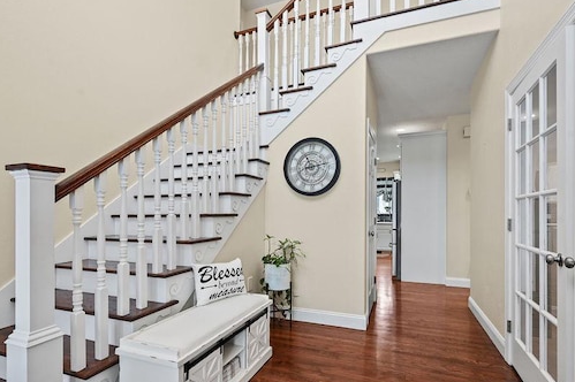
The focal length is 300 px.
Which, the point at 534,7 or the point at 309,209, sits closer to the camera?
the point at 534,7

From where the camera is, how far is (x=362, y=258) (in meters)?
2.80

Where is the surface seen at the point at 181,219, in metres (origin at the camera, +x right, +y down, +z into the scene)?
(-0.74, 0.20, 2.12)

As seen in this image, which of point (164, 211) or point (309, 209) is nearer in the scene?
point (164, 211)

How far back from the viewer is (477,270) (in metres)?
3.04

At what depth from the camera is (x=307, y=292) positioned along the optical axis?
9.84ft

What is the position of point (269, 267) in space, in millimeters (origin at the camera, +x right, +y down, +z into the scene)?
(-173, 715, 2827)

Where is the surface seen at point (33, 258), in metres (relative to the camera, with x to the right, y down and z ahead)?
(-1.01, 0.27, 1.21)

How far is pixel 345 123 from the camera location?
2.94m

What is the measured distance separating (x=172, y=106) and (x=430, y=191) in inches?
151

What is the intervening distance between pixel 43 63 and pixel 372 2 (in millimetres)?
2993

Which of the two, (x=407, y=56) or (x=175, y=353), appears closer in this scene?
(x=175, y=353)

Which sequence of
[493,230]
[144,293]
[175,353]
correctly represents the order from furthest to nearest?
[493,230], [144,293], [175,353]

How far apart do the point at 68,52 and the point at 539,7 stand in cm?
314

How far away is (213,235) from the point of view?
235 centimetres

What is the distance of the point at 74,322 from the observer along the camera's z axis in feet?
4.59

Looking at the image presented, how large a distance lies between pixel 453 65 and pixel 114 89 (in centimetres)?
317

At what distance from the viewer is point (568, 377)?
1347mm

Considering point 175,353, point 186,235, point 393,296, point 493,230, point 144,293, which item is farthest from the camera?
point 393,296

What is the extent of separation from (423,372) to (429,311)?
4.66 feet

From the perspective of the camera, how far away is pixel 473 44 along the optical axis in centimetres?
266

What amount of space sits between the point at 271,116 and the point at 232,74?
4.30 ft

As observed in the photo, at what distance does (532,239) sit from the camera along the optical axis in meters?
1.86
